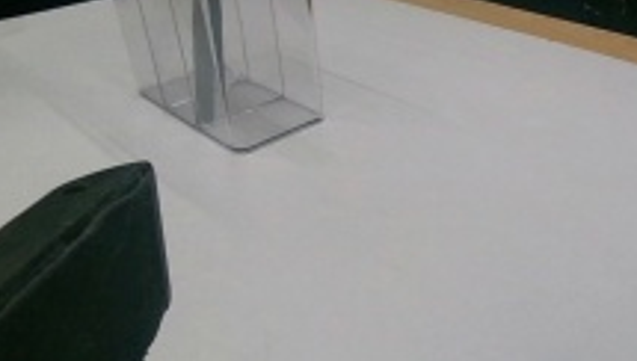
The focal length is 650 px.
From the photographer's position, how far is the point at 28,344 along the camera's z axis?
0.220 ft

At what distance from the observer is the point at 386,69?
42.9 centimetres

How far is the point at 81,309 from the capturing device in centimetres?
7.5

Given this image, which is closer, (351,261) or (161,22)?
(351,261)

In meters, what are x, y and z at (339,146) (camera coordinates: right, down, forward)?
(0.012, -0.018, 0.346)

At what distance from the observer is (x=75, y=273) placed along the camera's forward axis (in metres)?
0.07

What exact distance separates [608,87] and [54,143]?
326mm

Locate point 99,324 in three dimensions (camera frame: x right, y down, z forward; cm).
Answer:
(-2.4, 1.6, 7.9)

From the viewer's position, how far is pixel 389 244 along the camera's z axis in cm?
27.1

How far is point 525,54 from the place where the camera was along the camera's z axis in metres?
0.43

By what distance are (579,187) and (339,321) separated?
0.437 ft

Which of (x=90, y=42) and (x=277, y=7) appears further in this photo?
(x=90, y=42)

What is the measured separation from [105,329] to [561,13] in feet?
5.64

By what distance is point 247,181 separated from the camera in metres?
0.33

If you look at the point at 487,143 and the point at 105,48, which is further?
the point at 105,48

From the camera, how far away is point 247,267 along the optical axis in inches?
10.58

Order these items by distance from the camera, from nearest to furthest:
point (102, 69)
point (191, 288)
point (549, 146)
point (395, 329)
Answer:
point (395, 329)
point (191, 288)
point (549, 146)
point (102, 69)

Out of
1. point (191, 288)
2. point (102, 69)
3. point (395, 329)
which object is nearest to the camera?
point (395, 329)

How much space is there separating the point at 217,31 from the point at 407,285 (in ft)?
0.51

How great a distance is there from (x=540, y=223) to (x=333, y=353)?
108 millimetres

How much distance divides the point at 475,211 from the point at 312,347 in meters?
0.10

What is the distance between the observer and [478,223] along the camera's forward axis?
0.28 metres

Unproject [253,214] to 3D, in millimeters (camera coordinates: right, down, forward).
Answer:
(-28, 15, 301)
